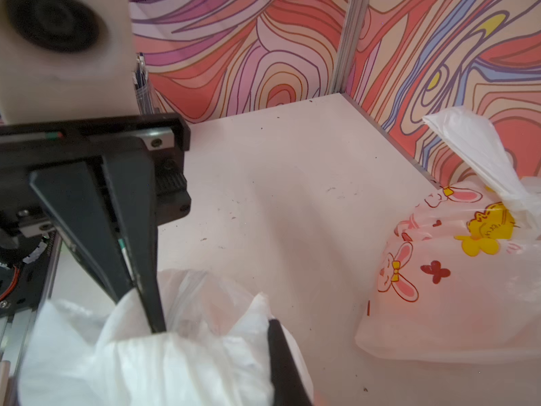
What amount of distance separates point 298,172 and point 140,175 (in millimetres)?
411

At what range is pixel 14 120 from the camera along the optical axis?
96 mm

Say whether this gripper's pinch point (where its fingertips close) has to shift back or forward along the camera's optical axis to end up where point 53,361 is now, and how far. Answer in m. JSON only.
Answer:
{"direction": "back", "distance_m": 0.028}

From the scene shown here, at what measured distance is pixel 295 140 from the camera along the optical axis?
0.558m

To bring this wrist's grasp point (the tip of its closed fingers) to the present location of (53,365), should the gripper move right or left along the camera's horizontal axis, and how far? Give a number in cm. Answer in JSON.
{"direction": "left", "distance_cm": 6.4}

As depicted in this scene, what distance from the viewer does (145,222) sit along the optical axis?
0.099 meters

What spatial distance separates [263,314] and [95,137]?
108 mm

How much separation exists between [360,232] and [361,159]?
0.608 ft

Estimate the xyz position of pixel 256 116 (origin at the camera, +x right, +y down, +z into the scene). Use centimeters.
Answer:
(-4.0, -21.6, 61.0)

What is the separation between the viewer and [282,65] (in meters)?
0.628

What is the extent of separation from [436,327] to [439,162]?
0.383 meters

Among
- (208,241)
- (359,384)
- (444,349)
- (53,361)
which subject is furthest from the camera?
(208,241)

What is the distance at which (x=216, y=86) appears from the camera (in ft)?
1.987

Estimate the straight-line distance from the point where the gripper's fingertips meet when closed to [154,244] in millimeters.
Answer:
61

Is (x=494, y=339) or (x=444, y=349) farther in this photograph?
(x=444, y=349)

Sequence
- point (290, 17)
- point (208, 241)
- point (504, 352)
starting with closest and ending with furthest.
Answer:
point (504, 352) < point (208, 241) < point (290, 17)

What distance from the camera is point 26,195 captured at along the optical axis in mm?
98

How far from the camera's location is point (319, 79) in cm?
69.7

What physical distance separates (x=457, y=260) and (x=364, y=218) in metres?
0.190

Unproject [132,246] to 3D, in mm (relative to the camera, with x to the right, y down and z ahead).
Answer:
(-57, 17, 93)

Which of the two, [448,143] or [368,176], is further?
[368,176]

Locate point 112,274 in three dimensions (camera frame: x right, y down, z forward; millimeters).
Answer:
(-61, 26, 85)

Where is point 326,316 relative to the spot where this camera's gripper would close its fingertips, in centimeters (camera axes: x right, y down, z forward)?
(8.1, 10.1, 23.2)

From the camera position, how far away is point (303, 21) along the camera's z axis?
57.0cm

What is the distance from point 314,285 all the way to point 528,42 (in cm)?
46.1

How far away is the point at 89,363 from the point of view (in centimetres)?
6.6

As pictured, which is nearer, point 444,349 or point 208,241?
point 444,349
